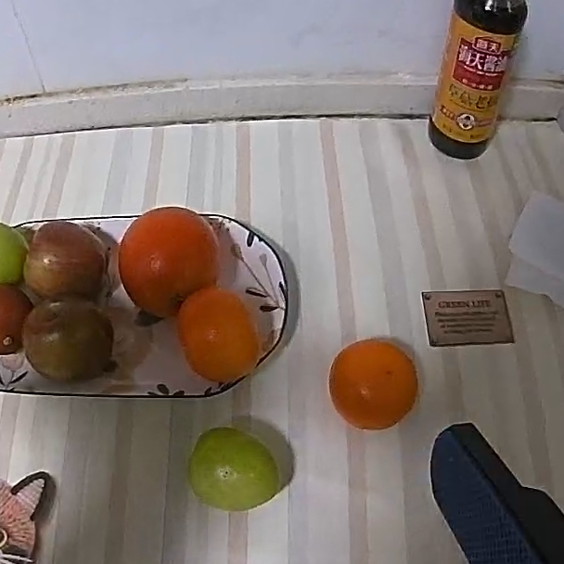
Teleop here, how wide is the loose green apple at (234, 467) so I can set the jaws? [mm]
About 53 mm, judging by the image.
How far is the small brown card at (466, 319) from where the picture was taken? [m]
The camera is 0.422 m from the small brown card at (466, 319).
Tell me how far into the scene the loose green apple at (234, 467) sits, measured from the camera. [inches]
Around 13.2 in.
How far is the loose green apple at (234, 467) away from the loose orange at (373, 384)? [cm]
Straight line: 10.4 cm.
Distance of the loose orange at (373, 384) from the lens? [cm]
Around 35.7 cm.
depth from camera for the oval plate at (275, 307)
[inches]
16.5 in.
